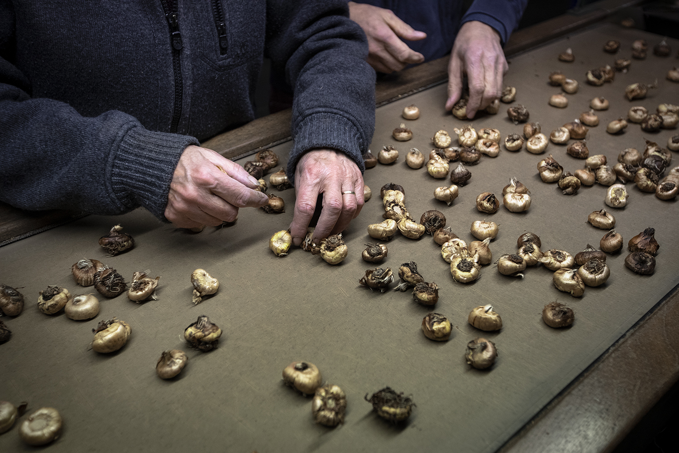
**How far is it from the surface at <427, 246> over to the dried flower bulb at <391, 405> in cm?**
26.9 cm

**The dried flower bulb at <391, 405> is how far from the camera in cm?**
65.1 cm

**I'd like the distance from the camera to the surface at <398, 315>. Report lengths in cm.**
76.5 cm

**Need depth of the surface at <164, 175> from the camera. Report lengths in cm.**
79.6 cm

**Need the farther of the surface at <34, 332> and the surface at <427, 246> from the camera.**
the surface at <427, 246>

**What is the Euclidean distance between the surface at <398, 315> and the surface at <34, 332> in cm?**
39.9 cm

